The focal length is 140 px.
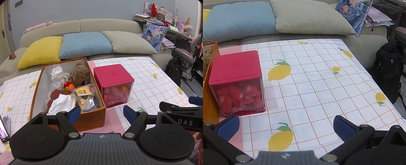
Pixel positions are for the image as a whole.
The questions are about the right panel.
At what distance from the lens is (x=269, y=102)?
38.7 cm

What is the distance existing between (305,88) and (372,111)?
213 mm

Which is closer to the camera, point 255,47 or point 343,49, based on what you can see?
point 255,47

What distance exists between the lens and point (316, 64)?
0.544 meters

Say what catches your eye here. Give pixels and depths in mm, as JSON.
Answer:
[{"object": "box", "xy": [208, 104], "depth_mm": 259}, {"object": "lemon-print checked tablecloth", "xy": [318, 86], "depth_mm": 453}]

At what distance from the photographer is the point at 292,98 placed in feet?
1.330

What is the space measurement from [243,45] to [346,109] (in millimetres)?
507

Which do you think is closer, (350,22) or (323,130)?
(323,130)

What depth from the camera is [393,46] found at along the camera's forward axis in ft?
2.915

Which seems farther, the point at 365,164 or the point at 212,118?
the point at 212,118

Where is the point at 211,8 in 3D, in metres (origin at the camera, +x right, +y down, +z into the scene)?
(-0.678, -0.560, 0.828)

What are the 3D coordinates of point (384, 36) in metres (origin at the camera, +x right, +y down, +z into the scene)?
(0.633, -0.349, 0.971)

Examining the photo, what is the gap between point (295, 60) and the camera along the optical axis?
0.549 meters

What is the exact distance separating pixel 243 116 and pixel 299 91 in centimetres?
17.4

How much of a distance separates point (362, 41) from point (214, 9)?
97.0 centimetres

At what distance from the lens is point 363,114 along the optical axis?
0.386 m

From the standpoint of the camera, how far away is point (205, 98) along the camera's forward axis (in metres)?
0.247

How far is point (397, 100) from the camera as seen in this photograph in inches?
39.56
